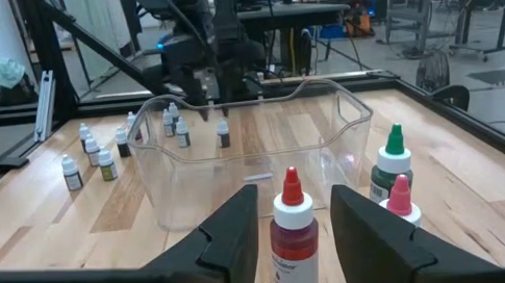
In a vertically flipped version of this photo, is the green bottle @ 394,156 on the right or left?
(1) left
(2) right
(2) right
If the green bottle @ 394,156 started tipping sideways toward the red bottle @ 295,226, which side of the green bottle @ 394,156, right or left as the camera sees it, would need a brace?
(1) right
(2) left
(2) left
